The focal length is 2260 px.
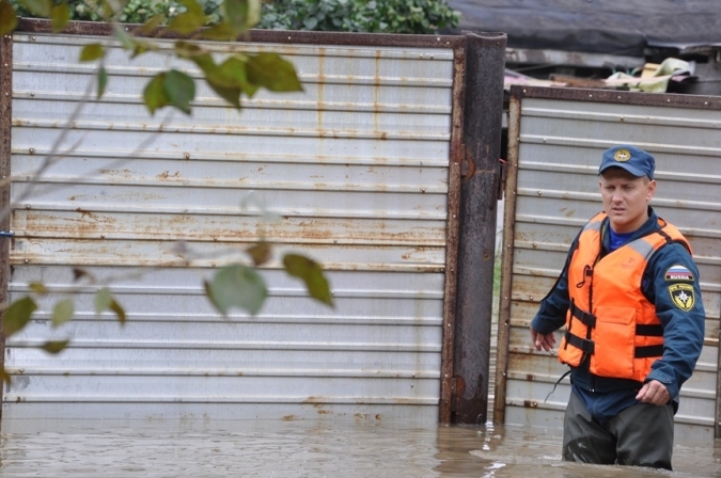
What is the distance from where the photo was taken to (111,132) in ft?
41.6

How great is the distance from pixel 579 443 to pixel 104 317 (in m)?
3.22

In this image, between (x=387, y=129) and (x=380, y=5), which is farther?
(x=380, y=5)

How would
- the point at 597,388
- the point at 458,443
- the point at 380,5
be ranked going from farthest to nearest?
1. the point at 380,5
2. the point at 458,443
3. the point at 597,388

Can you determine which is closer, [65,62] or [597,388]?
[597,388]

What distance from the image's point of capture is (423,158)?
13051 millimetres

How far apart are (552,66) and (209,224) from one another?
19.6 metres

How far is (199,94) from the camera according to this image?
1260 cm

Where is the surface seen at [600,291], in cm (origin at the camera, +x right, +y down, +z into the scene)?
(109, 24, 1025)

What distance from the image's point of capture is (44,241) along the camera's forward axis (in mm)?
12565

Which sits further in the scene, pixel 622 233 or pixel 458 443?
pixel 458 443

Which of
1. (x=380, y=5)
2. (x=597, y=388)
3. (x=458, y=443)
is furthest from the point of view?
(x=380, y=5)

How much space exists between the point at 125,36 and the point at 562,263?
998cm

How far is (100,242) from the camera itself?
12.7 meters

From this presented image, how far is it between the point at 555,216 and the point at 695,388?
1332 mm

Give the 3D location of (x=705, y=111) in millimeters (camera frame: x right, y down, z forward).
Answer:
(2019, -747, 13230)

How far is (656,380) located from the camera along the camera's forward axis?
9610 mm

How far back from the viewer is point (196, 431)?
41.3 ft

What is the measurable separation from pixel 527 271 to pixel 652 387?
3.89 m

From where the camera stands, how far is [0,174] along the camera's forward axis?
12.3m

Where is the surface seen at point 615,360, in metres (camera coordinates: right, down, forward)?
(1.14, 0.54, 10.12)

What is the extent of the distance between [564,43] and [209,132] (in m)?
19.1

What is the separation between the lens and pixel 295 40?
42.1 feet
